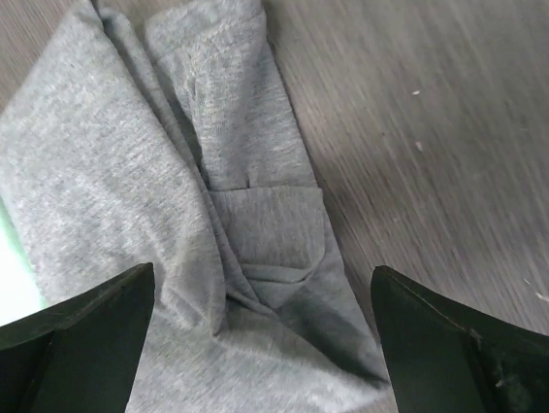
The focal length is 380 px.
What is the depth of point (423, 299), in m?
0.104
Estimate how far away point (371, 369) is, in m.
0.177
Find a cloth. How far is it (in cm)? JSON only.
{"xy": [153, 148], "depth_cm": 15.5}
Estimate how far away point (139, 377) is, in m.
0.183
